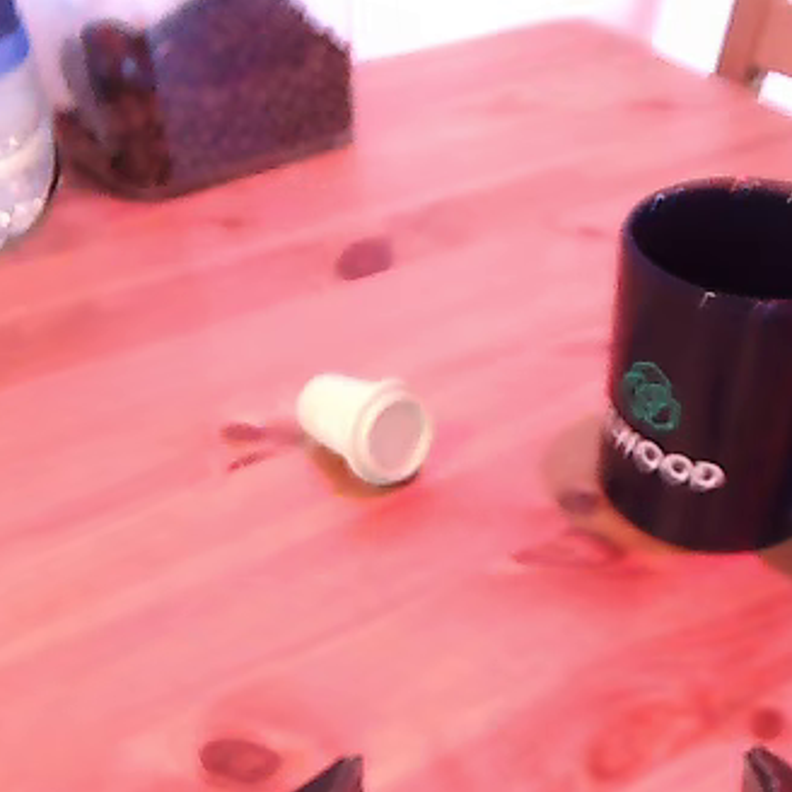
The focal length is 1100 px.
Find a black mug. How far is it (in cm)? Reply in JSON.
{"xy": [747, 341], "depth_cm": 31.7}
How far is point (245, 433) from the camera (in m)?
0.410
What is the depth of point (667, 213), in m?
0.362
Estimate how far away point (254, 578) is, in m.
0.353
